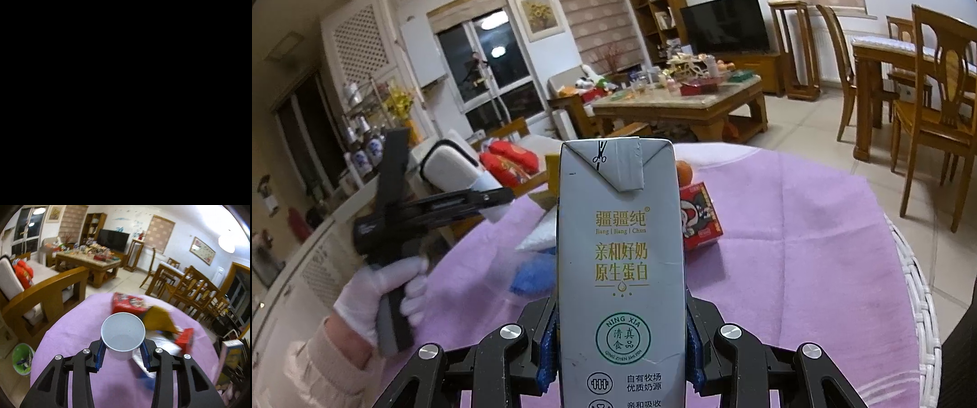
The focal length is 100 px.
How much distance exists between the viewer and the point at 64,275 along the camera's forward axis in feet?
2.005

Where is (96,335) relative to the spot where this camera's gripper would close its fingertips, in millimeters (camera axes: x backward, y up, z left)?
(-46, -14, 51)

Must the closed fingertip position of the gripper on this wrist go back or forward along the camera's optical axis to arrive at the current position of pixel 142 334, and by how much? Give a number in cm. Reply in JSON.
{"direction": "back", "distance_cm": 3.1}

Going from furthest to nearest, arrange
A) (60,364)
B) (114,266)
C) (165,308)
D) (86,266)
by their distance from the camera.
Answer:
(114,266) > (86,266) > (165,308) > (60,364)

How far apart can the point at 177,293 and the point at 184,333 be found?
1404 millimetres

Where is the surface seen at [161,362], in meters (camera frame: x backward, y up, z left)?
(-0.062, -0.040, -0.029)

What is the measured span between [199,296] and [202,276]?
0.634 metres

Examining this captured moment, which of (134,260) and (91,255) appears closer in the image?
(91,255)

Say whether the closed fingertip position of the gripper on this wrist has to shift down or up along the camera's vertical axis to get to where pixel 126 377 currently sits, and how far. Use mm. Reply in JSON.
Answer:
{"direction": "down", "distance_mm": 77}

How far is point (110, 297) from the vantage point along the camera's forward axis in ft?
0.927

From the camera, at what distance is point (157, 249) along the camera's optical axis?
107.44 inches

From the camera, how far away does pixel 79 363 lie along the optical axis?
0.060 meters

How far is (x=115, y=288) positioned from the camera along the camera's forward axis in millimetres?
1841

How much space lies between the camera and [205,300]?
4.384ft

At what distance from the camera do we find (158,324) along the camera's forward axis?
18.4 cm

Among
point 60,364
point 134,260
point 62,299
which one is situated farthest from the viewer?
point 134,260

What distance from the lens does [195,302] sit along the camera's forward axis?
1.448m

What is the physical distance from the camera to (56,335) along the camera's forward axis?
142 mm

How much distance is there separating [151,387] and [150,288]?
6.562 ft

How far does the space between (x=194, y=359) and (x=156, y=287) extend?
2.576 m

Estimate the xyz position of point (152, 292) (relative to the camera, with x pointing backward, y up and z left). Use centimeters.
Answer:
(-220.7, 41.2, -71.0)

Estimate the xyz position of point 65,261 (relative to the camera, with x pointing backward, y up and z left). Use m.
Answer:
(-1.548, 1.011, 1.180)

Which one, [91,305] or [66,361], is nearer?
[66,361]

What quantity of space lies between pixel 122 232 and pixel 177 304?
9.278 feet

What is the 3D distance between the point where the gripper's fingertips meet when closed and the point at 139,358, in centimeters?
5.2

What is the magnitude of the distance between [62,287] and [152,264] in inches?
73.09

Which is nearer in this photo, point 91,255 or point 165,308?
point 165,308
